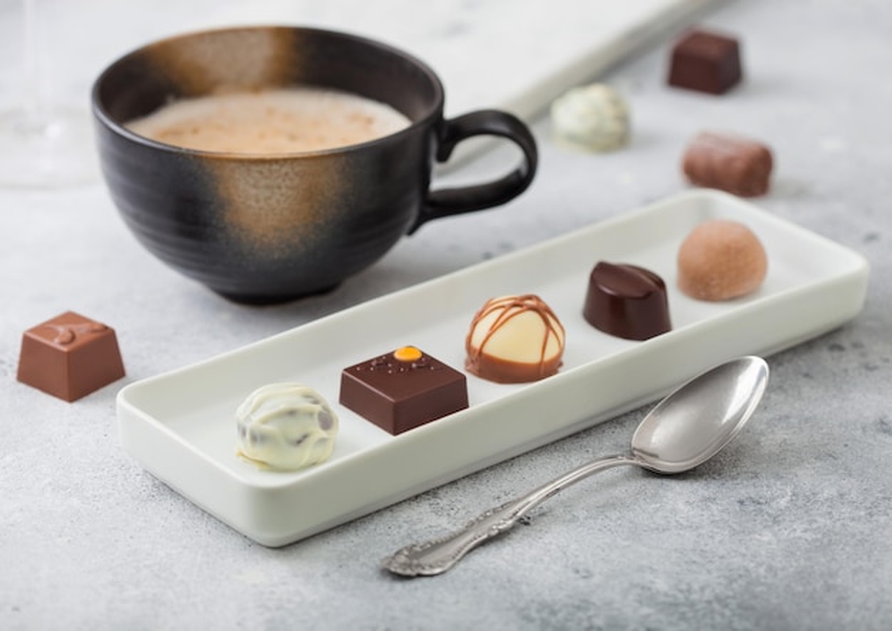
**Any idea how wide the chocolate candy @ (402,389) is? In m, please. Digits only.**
0.024

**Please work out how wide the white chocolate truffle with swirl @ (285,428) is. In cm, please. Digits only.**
2.7

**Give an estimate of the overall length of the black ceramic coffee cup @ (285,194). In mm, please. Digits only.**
130

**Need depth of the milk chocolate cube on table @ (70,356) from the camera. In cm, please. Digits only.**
65.8

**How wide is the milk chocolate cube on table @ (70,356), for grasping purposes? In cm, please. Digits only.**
2.6

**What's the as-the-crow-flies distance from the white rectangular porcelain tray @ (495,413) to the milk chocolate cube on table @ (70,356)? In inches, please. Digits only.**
5.1

